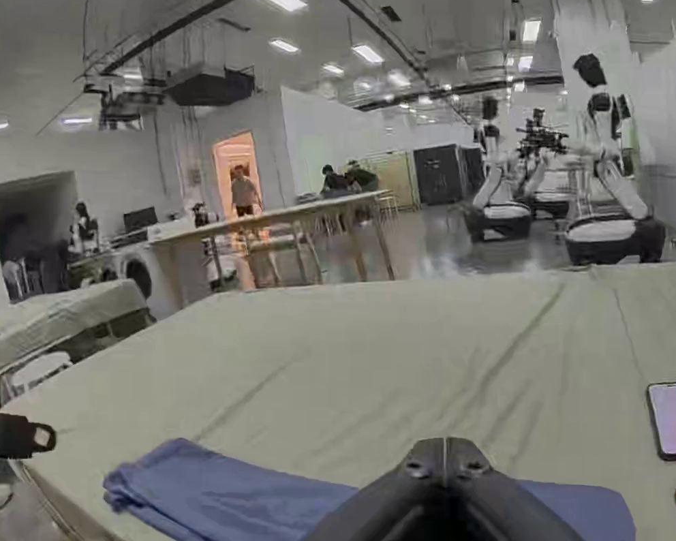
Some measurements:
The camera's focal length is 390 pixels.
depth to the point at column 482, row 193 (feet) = 12.7
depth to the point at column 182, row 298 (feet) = 10.1
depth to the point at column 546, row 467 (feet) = 1.2
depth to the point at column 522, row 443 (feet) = 1.4
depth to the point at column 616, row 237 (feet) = 6.7
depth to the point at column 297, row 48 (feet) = 27.6
